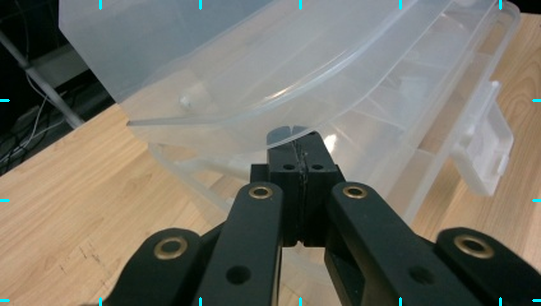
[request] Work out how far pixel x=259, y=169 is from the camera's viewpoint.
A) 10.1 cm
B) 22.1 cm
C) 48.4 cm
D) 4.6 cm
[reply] A
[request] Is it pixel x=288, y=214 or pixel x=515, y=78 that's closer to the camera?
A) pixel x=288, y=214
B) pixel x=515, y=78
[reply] A
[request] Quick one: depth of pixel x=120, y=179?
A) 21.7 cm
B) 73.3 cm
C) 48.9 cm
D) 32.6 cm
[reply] D
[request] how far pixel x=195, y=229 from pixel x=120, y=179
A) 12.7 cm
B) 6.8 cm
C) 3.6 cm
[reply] A
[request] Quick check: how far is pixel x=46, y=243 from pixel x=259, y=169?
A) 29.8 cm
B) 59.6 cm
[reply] A
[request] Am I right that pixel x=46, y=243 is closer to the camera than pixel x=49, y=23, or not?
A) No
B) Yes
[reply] B
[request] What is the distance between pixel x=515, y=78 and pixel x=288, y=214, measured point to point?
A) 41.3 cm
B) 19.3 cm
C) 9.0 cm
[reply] A
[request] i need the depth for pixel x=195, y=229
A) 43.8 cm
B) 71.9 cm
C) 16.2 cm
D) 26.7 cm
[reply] D
